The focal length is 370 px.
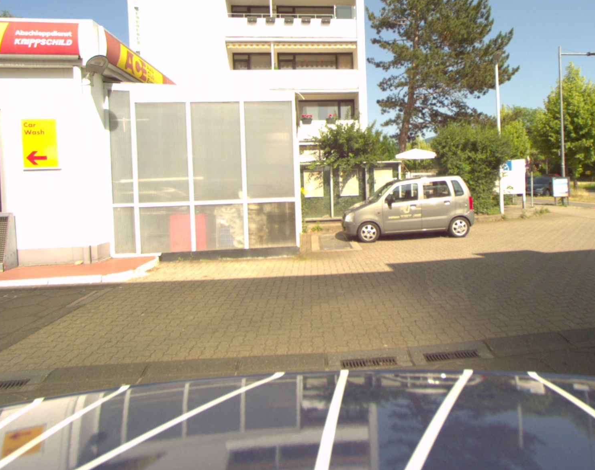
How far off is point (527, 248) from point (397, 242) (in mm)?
3185

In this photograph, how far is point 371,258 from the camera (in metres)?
7.88

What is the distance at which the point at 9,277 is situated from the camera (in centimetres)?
725

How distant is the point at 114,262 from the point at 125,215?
3.08ft

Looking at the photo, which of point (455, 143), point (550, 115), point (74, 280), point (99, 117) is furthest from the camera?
point (550, 115)

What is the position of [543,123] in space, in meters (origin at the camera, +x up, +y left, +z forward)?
(7.04, -15.88, 20.96)

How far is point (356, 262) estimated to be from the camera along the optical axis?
7.58m

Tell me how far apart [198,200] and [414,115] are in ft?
56.3

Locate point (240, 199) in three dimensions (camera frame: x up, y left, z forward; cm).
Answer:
(73, 107, 746)

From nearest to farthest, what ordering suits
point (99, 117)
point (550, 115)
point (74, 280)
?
point (74, 280), point (99, 117), point (550, 115)

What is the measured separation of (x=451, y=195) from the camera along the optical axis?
29.2 ft

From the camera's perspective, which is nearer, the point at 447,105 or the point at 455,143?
the point at 455,143

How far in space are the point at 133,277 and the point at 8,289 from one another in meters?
1.81

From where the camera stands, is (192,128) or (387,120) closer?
(192,128)

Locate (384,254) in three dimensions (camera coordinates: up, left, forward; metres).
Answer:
(-0.43, -2.00, 8.18)

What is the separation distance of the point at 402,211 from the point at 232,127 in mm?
4582

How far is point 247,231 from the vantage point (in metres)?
7.69

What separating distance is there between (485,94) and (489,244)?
594 inches

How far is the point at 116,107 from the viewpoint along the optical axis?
746 cm

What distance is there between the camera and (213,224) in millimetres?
7629

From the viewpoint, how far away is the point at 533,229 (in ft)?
31.9

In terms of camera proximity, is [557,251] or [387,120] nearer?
[557,251]

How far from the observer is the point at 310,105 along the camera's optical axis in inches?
795
